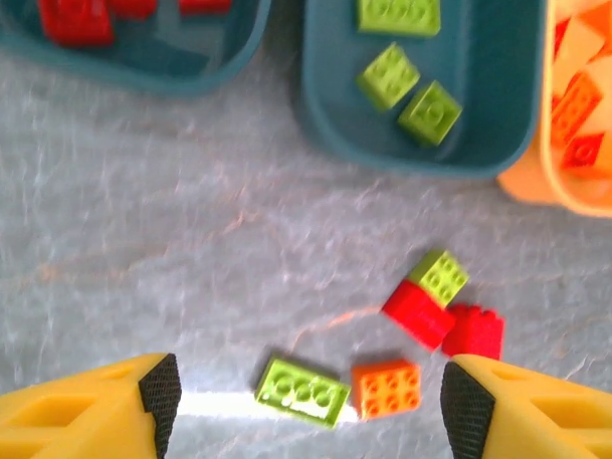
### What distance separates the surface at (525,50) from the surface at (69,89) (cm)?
Around 30 centimetres.

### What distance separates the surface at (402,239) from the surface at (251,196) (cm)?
Around 12 centimetres.

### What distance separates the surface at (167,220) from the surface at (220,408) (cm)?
Around 13 centimetres.

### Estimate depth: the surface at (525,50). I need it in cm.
Around 27 centimetres.

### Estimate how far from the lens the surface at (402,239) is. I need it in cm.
Around 31 centimetres.

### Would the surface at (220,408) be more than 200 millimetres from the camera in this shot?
Yes.

